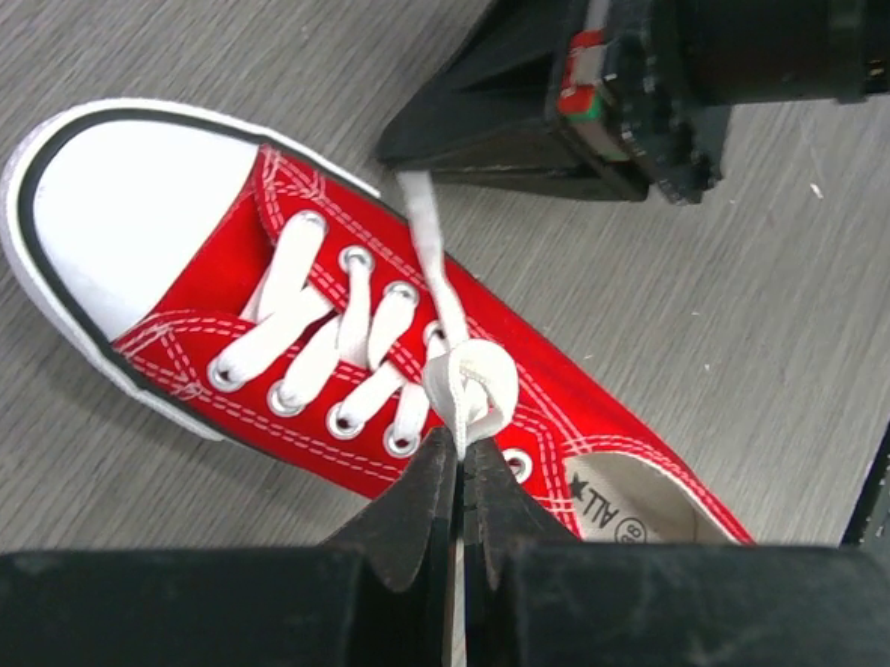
- As seen from the wrist camera, should the white toe cap at (x=125, y=207) be pushed left or right so that it lines up with the gripper?
- Right.
- In the picture, would the white toe cap at (x=125, y=207) be moved right or left to get to the loose knot at (x=472, y=383)?
- Right.
- Relative to the white toe cap at (x=125, y=207), is the loose knot at (x=472, y=383) up or down in the image?
- Down.
